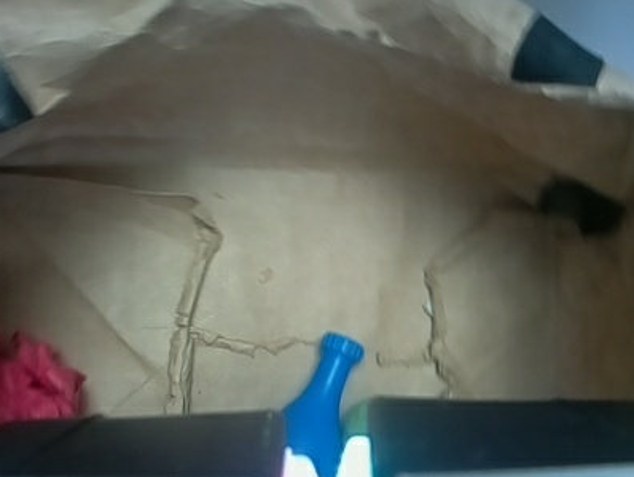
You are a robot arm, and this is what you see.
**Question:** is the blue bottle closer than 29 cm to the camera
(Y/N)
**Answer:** Y.

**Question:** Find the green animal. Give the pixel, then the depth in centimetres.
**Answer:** I don't see any green animal in this image.

